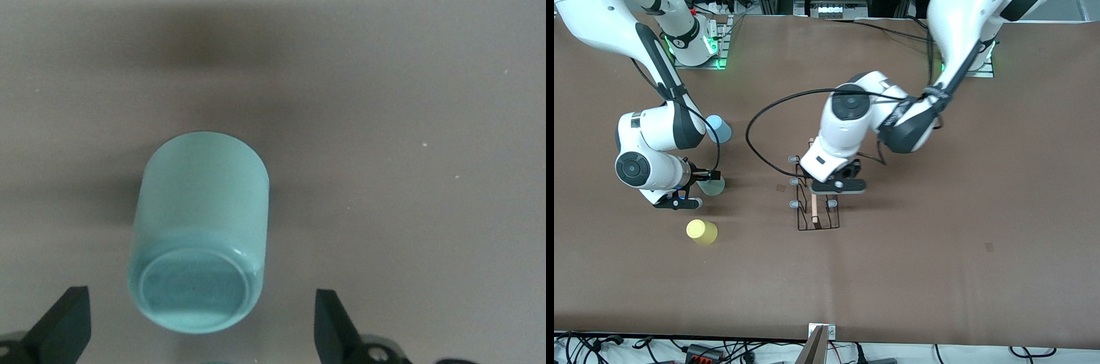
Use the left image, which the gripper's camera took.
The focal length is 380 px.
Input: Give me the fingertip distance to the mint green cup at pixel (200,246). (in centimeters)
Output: 3.5
